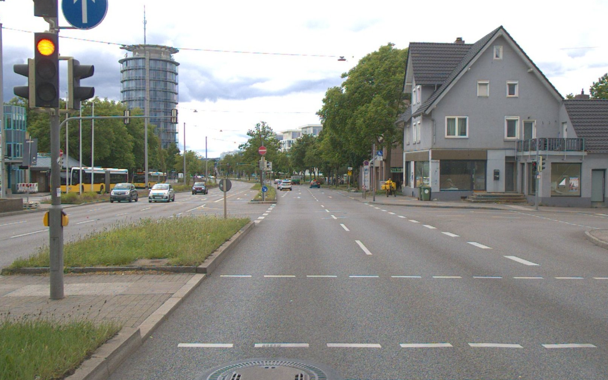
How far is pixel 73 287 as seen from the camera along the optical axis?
8556 millimetres

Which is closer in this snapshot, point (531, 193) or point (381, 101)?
point (531, 193)

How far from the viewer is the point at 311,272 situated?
10.4 metres

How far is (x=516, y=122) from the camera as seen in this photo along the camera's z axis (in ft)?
144

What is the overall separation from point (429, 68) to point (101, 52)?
4196 centimetres

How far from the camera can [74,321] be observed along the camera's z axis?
5711 millimetres

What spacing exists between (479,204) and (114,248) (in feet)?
103

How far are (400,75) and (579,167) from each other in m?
22.3

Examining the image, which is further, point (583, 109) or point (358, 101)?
point (358, 101)

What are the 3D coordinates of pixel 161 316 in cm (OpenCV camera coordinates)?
(-156, 131, 669)

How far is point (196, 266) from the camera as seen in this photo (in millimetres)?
9809

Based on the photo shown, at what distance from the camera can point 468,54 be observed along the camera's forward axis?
4684 centimetres

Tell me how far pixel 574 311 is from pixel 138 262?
6.77m

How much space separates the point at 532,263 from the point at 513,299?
13.1 feet

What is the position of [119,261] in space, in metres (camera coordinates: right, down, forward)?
(-3.03, 1.12, 10.07)

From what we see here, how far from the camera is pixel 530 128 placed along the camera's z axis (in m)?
43.8

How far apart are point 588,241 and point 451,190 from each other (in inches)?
1079

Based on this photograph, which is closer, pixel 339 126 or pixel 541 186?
pixel 541 186

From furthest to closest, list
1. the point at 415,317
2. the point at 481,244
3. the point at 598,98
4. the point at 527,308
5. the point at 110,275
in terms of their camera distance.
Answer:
the point at 598,98, the point at 481,244, the point at 110,275, the point at 527,308, the point at 415,317

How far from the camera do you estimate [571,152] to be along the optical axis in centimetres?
3932

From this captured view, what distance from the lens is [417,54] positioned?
47994mm

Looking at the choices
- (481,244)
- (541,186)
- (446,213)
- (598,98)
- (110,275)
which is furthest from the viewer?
(598,98)

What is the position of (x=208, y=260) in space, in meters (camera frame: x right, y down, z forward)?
(-1.65, 1.16, 10.50)
